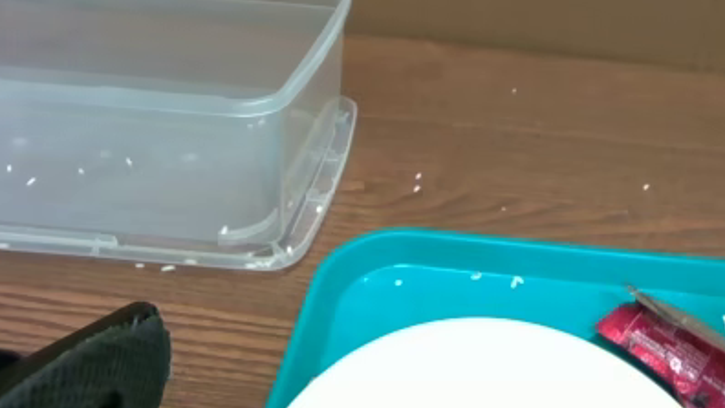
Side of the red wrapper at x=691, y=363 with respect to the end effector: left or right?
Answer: Right
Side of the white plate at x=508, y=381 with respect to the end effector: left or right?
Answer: Right
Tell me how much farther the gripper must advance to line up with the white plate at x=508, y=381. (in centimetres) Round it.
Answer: About 11 centimetres
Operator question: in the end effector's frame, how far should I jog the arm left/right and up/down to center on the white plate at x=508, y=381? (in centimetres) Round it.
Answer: 2 centimetres to the right, 14 centimetres down
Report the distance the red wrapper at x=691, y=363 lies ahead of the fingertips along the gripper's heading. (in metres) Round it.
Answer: About 0.13 metres
